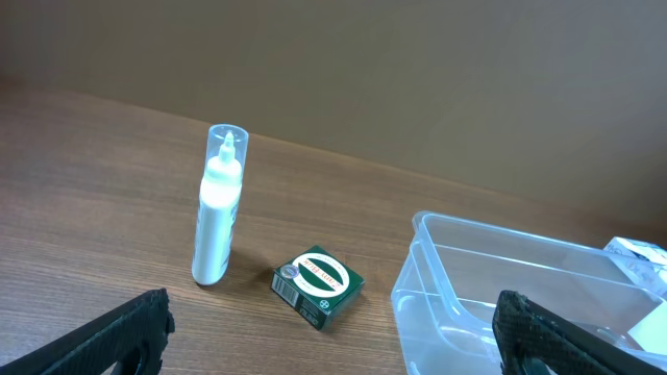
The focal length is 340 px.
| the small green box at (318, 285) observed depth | 0.301 m |
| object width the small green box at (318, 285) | 0.066 m |
